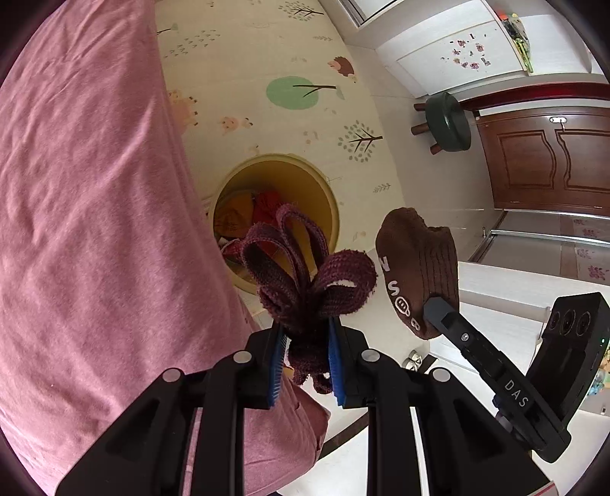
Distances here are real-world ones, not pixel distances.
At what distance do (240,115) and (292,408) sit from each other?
774 mm

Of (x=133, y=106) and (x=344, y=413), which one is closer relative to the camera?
(x=133, y=106)

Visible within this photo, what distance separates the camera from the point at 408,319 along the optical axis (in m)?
0.161

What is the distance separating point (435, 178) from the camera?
1.171 metres

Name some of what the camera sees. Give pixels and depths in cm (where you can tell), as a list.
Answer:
- dark purple looped knit strap (305, 274): 10.0 cm
- brown door (549, 160)

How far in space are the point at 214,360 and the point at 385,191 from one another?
961mm

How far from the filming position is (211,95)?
576 millimetres

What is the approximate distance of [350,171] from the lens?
2.810 feet

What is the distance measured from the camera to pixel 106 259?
0.126 m

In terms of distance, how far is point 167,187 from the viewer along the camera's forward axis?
0.512 feet

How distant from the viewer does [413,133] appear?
104.6 cm

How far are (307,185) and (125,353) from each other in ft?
1.601

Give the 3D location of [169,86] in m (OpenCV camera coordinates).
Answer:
(-0.432, -0.533, 0.499)

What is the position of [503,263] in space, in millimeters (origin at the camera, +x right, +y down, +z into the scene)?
(1238, 54, 1081)

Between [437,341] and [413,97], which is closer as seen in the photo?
[413,97]

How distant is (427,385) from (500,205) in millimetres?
2566

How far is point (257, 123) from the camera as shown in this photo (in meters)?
0.666

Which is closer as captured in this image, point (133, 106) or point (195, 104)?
point (133, 106)
